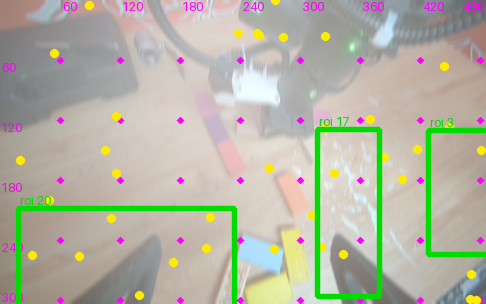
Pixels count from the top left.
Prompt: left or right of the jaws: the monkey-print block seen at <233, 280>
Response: Hmm, left.

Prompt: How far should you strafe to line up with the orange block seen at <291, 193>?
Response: Around 2.9 inches to the right.

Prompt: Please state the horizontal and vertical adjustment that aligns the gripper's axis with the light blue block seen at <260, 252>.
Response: The offset is 0.8 inches to the right and 5.5 inches down.

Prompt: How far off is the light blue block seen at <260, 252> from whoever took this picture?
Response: Approximately 9.2 inches.

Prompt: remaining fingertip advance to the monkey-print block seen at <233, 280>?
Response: About 2.4 inches.

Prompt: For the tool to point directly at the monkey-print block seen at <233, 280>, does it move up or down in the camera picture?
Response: Nudge it down.

